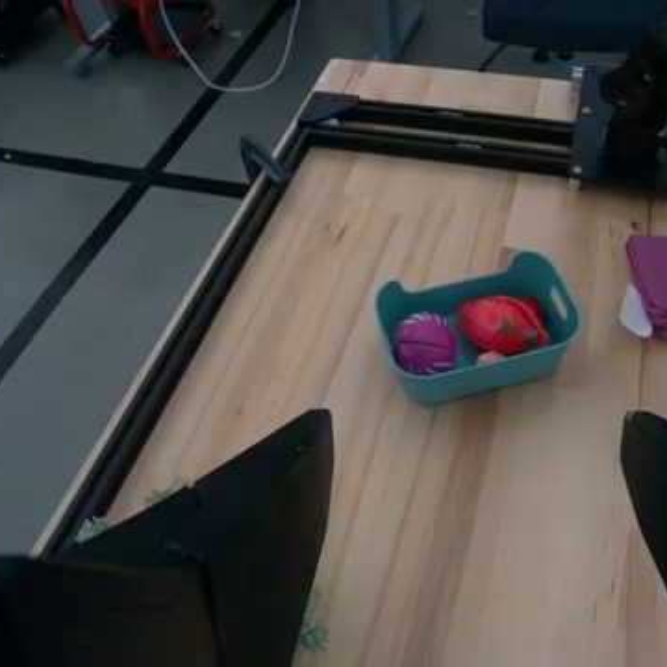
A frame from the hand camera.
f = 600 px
- Where should a text box go to avoid covering the red fruit at (503, 325), left or right?
- left
- Turned upside down by a half turn, would the image show the red fruit at (503, 325) in its left half?
- yes
